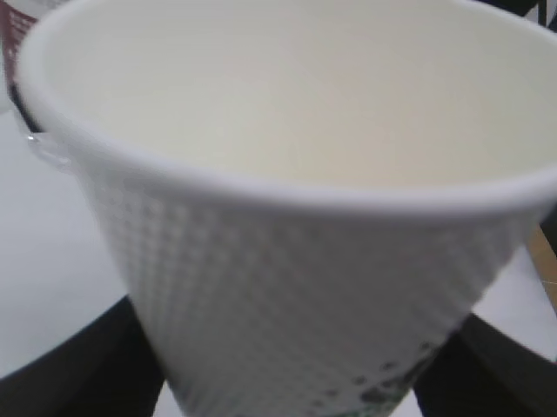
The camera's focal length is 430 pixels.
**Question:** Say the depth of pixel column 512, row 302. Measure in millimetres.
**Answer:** 314 mm

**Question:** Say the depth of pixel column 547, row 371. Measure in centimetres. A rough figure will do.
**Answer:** 7 cm

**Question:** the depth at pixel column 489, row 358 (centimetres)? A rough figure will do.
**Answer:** 8 cm

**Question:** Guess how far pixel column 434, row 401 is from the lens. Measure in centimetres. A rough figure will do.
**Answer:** 10 cm

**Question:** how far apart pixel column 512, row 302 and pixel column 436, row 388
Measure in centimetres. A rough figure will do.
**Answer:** 26 cm

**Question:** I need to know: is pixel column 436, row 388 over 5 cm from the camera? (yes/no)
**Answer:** Yes

